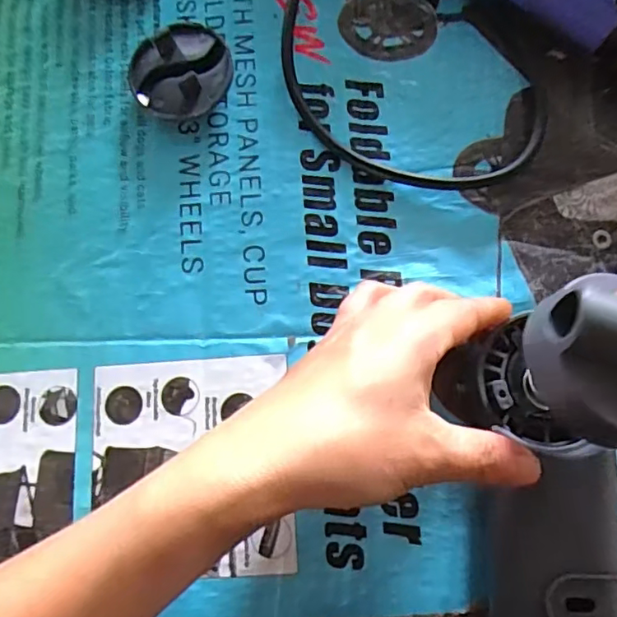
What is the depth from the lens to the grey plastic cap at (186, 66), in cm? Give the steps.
Opposite edges: (128, 71), (233, 71)
True size parallel to the image plane ≈ 5.8 cm
Size in pixels = 233 - 128 = 105 px
Focal length ≈ 560 px
Depth = focal length × true size / size in pixels = 560 × 5.8 / 105 = 30.9 cm
